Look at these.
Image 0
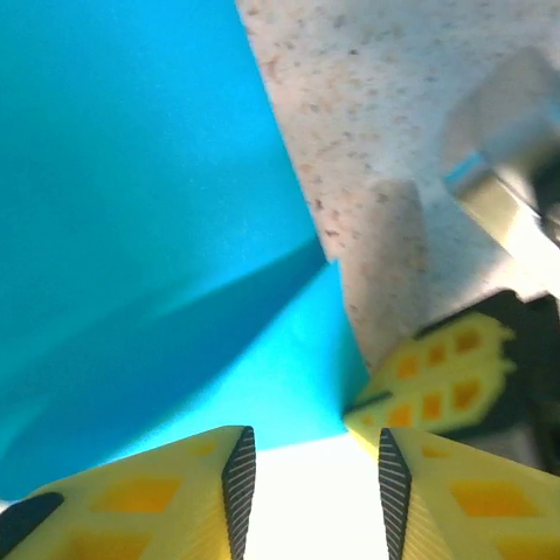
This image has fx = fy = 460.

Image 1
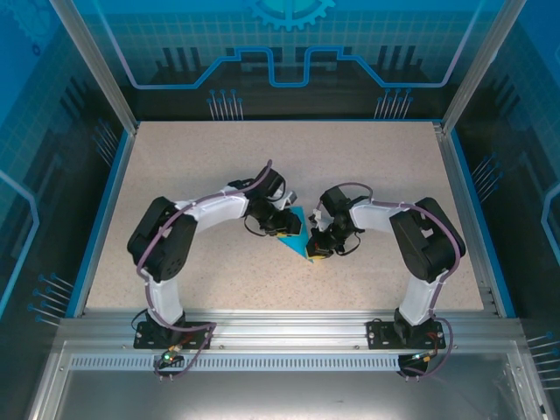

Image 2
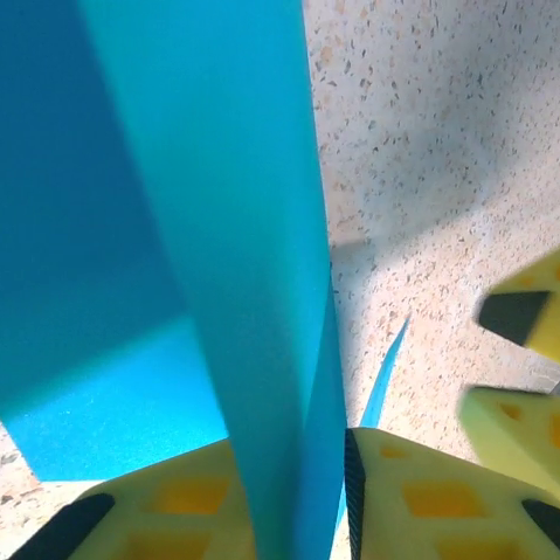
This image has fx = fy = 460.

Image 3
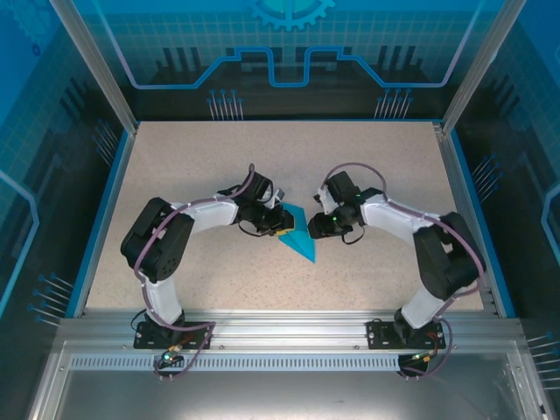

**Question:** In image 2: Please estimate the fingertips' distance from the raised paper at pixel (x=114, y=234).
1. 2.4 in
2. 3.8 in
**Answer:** 1

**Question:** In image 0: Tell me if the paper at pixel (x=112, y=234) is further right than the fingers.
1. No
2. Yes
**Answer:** 1

